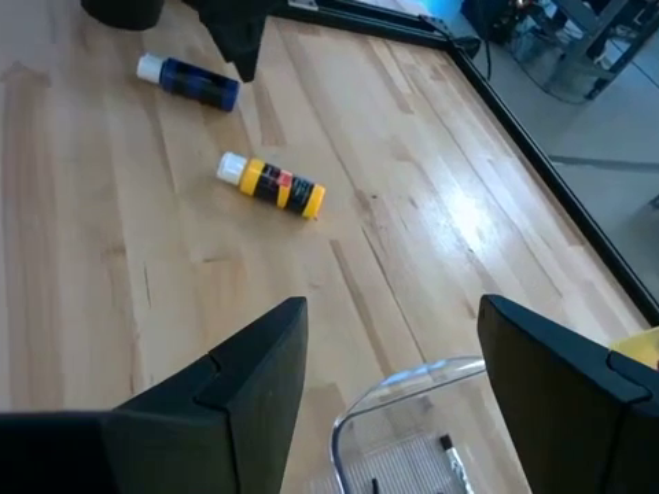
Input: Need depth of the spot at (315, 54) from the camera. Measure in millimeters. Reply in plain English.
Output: Around 648 millimeters.
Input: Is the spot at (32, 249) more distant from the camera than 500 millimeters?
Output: No
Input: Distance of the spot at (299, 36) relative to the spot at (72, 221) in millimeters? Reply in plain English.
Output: It comes to 446 millimeters.
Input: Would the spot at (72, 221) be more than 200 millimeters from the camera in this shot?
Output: Yes
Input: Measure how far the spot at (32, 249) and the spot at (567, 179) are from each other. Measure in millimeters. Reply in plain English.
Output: Estimated: 2773 millimeters.
